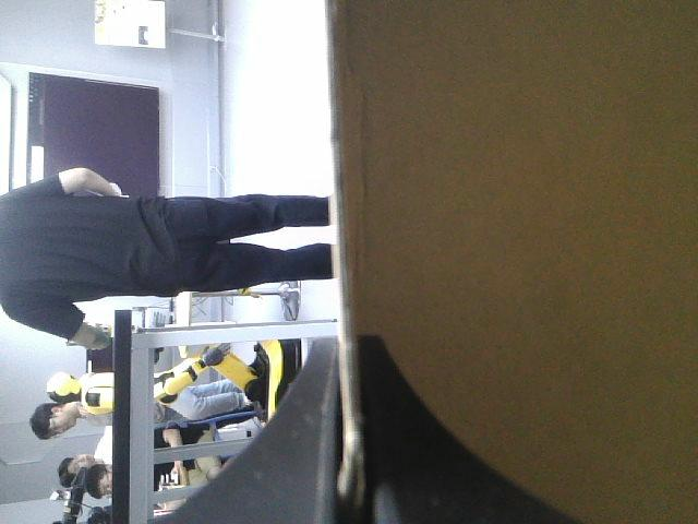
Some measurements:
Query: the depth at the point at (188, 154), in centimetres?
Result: 621.4 cm
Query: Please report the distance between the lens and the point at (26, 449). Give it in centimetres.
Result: 510.6 cm
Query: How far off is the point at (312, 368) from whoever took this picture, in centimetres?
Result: 10.0 cm
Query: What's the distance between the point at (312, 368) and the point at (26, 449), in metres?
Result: 6.149 m
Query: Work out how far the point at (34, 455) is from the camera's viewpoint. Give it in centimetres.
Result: 511.2 cm
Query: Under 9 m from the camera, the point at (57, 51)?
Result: yep
